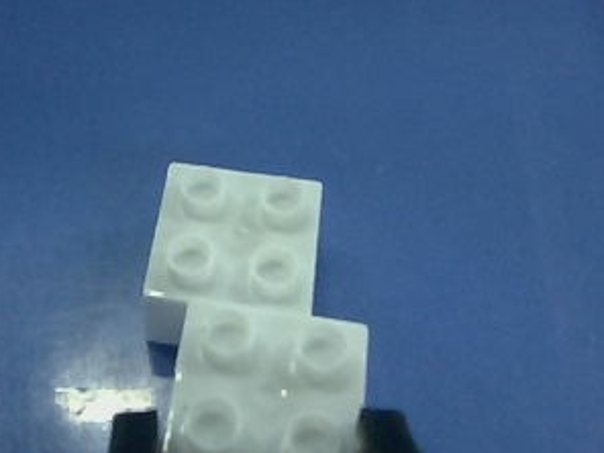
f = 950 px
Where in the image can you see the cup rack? No cup rack in view, so I can't say.
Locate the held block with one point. column 266, row 425
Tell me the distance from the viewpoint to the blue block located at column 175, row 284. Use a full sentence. I can't find the blue block in this picture.
